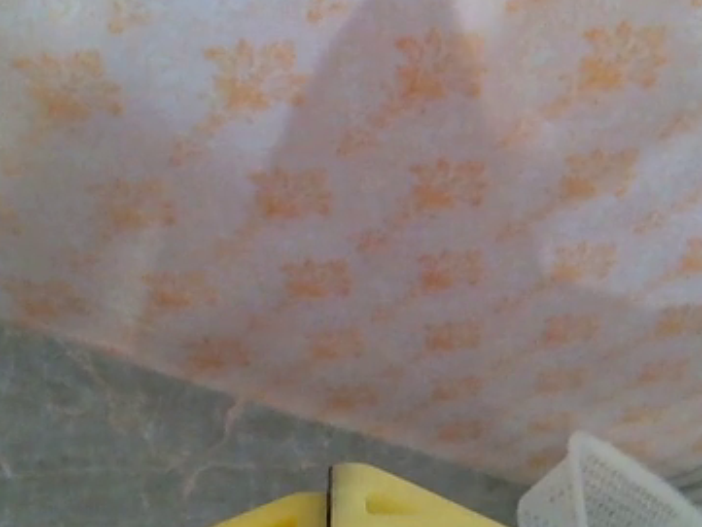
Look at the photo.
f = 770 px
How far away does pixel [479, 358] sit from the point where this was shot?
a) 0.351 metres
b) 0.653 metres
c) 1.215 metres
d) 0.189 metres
b

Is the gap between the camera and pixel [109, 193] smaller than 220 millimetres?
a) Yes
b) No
b

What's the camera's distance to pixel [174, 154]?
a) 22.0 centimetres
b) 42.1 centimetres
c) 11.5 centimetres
b

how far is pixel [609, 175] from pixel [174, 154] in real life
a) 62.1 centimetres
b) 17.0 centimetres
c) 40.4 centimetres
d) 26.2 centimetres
d

